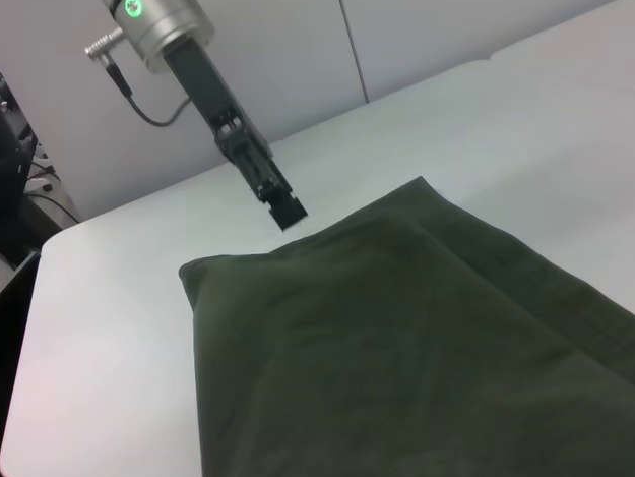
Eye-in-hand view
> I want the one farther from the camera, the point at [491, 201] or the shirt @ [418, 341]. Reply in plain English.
The point at [491, 201] is the farther one.
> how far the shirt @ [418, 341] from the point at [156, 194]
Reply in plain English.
Close to 48.4 cm.
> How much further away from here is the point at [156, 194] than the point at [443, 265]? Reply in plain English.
My estimate is 34.1 cm.
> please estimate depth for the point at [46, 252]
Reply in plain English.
I'd say 69.5 cm.
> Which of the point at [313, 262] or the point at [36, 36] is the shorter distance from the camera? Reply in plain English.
The point at [313, 262] sits closer.
